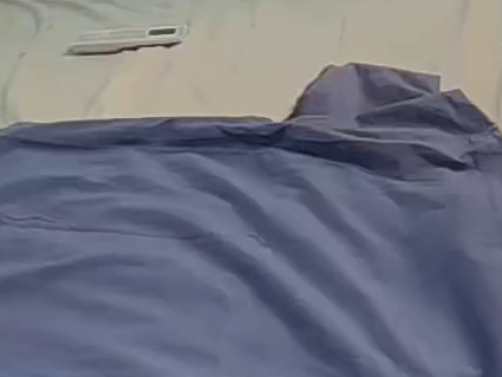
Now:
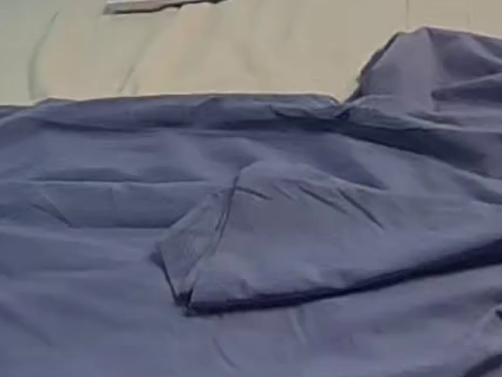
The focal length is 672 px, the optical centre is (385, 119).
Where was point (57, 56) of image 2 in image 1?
[26, 88]
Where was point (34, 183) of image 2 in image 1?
[11, 190]
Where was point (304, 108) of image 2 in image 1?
[246, 127]
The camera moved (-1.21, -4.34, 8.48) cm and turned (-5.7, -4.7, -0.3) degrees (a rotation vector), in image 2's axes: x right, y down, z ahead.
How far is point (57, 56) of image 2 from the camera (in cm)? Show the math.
In image 1: (26, 88)
Lens distortion: too large to triangulate
Depth ≈ 67.3 cm
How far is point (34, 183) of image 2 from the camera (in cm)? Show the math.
In image 1: (11, 190)
Lens distortion: too large to triangulate
Depth ≈ 47.3 cm
